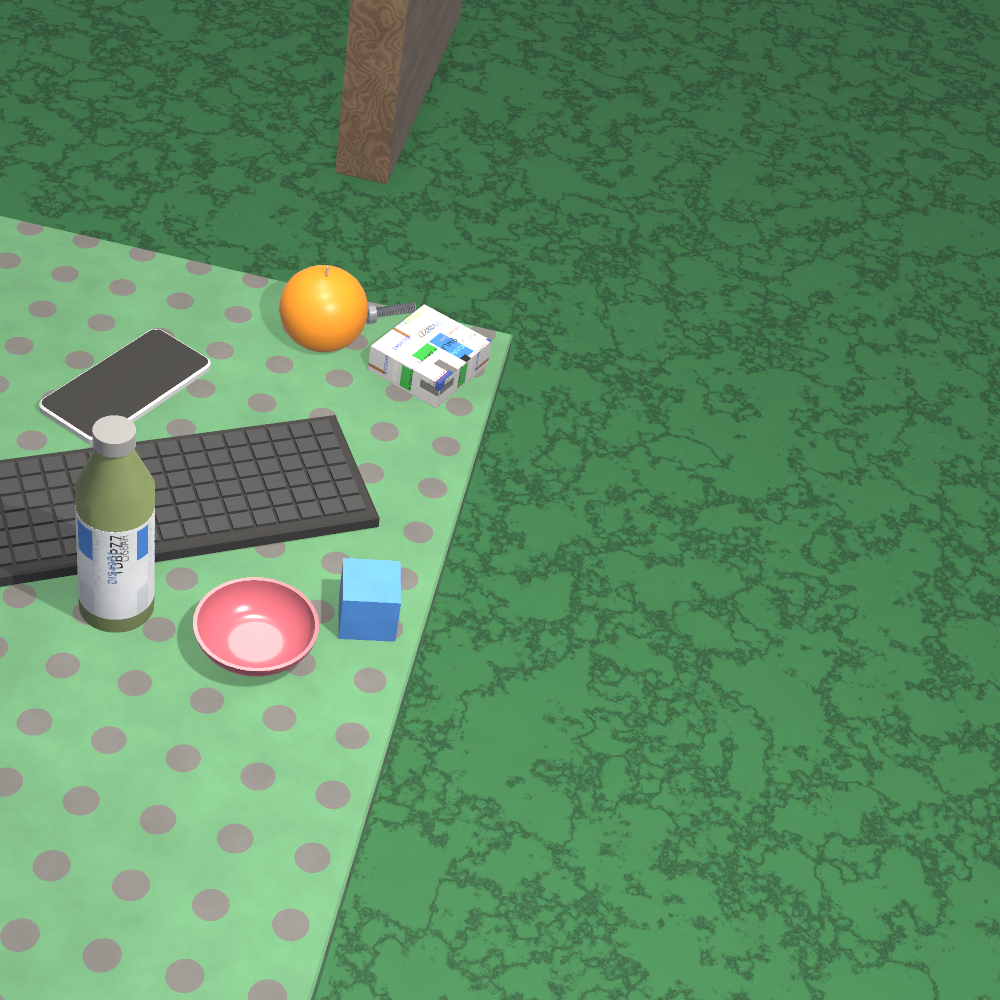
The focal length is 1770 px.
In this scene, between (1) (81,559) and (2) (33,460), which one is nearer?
(1) (81,559)

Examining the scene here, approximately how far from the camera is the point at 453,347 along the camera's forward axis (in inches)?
63.12

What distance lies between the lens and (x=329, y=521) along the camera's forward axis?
4.743ft

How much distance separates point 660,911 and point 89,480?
44.86 inches

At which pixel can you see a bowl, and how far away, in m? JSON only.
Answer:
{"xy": [255, 626], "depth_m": 1.367}

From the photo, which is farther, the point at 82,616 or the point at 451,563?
the point at 451,563

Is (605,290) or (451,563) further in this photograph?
(605,290)

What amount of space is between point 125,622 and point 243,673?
10.6cm

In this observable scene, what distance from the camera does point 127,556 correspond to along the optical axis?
1.294m

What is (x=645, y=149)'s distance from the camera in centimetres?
337.5

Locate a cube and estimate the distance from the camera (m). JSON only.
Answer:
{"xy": [369, 599], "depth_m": 1.349}

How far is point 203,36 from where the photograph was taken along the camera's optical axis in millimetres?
3443

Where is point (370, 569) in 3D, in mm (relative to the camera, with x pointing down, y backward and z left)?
(54, -1372, 100)

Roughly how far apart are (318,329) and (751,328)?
156.7cm

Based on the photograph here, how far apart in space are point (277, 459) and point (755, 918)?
1.000 meters

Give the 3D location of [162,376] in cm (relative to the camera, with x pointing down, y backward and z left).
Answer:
(-10.8, -155.2, 29.6)

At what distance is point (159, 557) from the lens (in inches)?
55.14

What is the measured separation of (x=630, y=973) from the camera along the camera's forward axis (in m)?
2.082

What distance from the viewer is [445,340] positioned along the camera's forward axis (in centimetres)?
160.9
